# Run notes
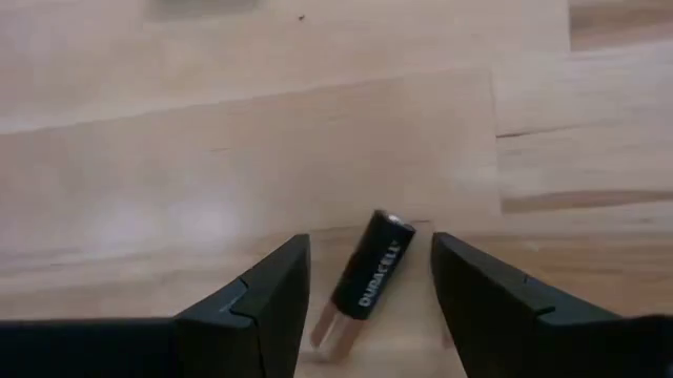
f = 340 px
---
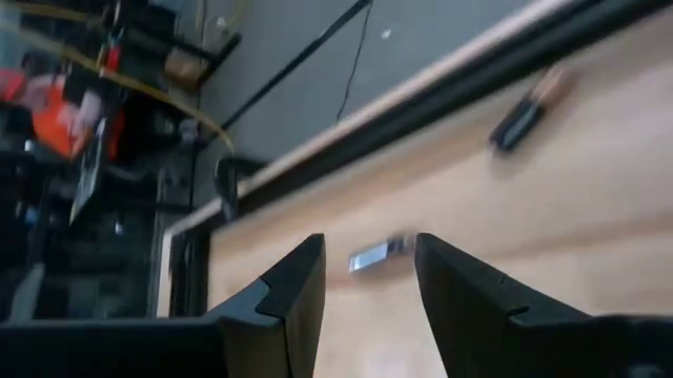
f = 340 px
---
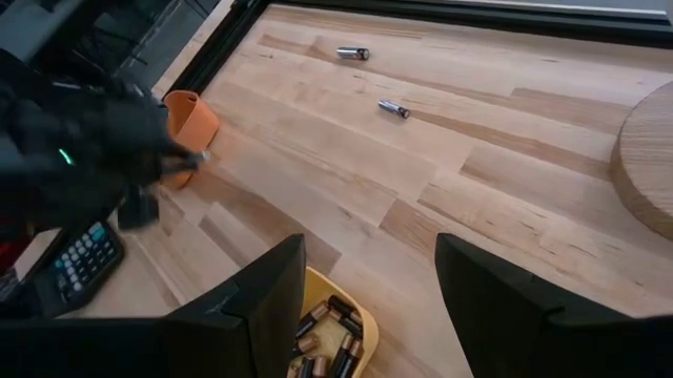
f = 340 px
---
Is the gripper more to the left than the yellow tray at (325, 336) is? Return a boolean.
false

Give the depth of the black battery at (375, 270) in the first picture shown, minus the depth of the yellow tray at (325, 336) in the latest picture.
-22.6 centimetres

